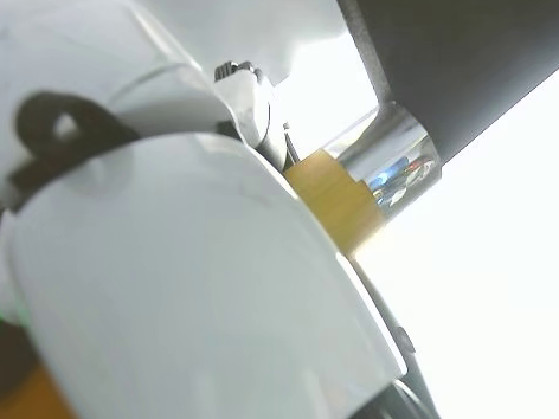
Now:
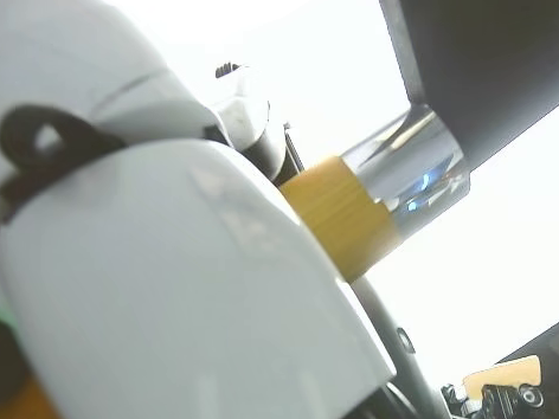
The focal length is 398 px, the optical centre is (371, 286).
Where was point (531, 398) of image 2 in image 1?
out of view
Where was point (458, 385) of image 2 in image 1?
out of view
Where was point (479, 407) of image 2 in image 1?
out of view
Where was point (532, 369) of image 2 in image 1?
out of view
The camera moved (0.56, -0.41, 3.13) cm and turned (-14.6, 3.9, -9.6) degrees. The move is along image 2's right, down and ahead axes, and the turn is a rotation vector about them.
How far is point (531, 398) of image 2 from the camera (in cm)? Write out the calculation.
In image 1: out of view, so can't triangulate
Depth ≈ 30.8 cm
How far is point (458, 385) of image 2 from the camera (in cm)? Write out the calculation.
In image 1: out of view, so can't triangulate
Depth ≈ 35.5 cm
